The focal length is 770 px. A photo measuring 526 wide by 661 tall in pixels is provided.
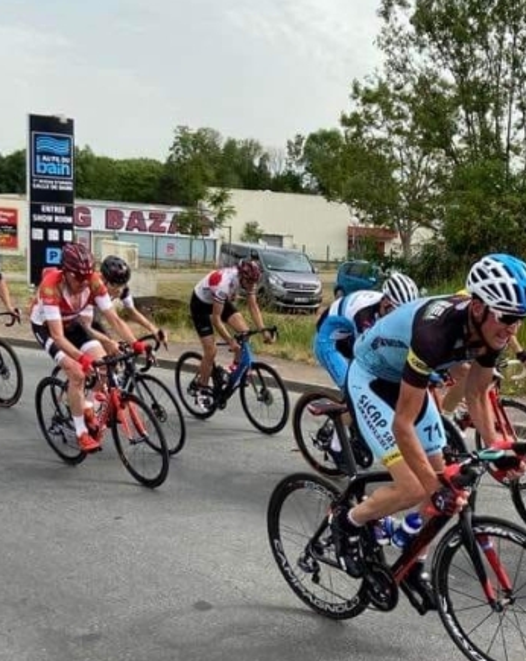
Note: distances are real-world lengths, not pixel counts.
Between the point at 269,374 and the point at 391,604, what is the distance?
4572 mm

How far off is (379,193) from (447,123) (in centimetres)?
238

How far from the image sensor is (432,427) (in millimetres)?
3977

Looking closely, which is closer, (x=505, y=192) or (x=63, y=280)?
(x=63, y=280)

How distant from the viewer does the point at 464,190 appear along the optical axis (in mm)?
15981

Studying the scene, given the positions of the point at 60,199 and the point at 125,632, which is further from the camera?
the point at 60,199

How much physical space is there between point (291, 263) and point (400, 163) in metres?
6.03

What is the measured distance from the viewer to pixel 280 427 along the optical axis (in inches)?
314

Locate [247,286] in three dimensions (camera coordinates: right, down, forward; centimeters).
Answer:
(-17, -46, 787)

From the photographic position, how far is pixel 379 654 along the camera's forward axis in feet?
12.2

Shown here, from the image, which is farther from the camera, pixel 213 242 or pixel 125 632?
pixel 213 242

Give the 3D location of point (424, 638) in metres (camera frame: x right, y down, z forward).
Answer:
(0.80, 1.52, 3.86)

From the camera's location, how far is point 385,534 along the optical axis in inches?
145

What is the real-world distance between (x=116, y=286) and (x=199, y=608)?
165 inches

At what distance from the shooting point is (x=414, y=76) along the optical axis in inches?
706

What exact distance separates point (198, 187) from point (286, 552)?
53655 millimetres

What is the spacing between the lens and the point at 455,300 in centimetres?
349

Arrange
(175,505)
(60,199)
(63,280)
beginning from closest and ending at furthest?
(175,505)
(63,280)
(60,199)

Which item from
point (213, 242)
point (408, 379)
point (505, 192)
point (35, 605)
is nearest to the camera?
point (408, 379)

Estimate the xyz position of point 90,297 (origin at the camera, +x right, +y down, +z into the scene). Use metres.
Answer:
(-1.58, -0.31, 6.98)

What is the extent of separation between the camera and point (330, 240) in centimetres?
6703

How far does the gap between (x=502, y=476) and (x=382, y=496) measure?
22.1 inches

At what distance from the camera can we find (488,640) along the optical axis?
11.7 ft
